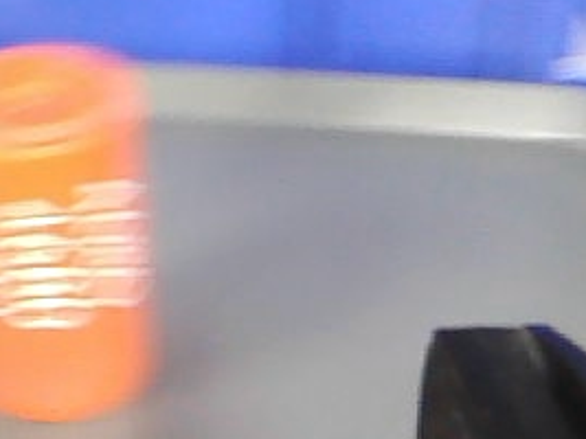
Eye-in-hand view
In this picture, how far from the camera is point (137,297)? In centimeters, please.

It's about 25.8 cm away.

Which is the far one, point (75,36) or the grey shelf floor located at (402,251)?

It's point (75,36).

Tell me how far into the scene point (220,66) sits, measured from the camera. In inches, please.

I'd estimate 15.7 in.

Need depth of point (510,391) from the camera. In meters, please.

About 0.117 m from the camera.

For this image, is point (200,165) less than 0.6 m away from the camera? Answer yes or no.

Yes

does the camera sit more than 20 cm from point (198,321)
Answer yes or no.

Yes

